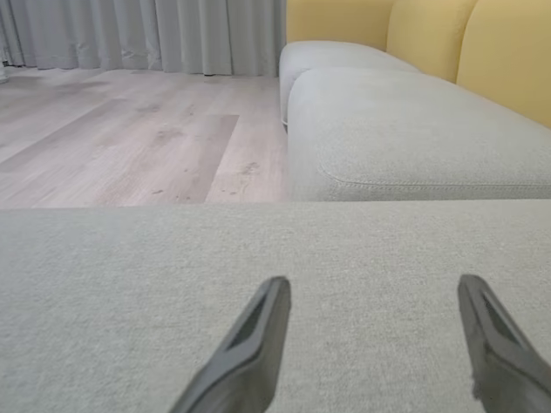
(1) The spot at (224, 74) — depth (millimetres)? Answer in a sentence.
Solution: The distance between the camera and the spot at (224, 74) comes out to 3530 mm.
(2) Work out whether the spot at (465, 137) or the spot at (267, 256) is the more distant one. Answer in a sentence.
Solution: For the spot at (465, 137) versus the spot at (267, 256), the deeper object is the spot at (465, 137).
(3) please estimate depth for the spot at (10, 63)
Report lengths in millimetres. Answer in a sentence.
Solution: From the lens, the spot at (10, 63) is about 3542 mm away.
(4) Depth of the spot at (300, 402) from the viewer (millimetres)? Answer in a sentence.
Solution: The spot at (300, 402) has a depth from the camera of 189 mm.
(5) Of the two, the spot at (338, 235) and the spot at (254, 14), which one is farther back? Answer in a sentence.
Solution: For the spot at (338, 235) versus the spot at (254, 14), the deeper object is the spot at (254, 14).
(6) Estimate how far the spot at (338, 235) lies from the spot at (300, 402) in the physical scene. Report lengths in millimetres. Answer in a sentence.
Solution: From the spot at (300, 402) to the spot at (338, 235) it is 169 mm.
